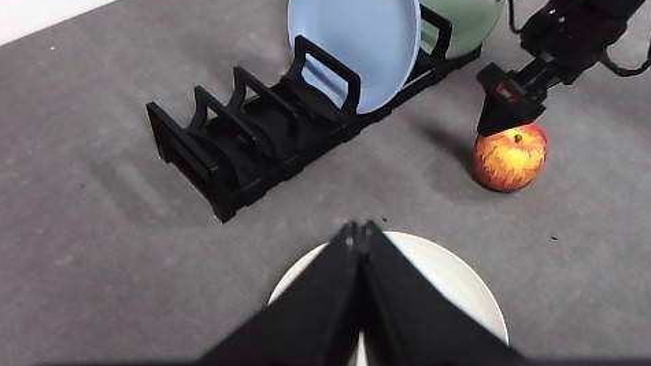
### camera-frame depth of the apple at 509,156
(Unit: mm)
610 millimetres

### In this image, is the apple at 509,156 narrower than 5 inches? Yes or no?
yes

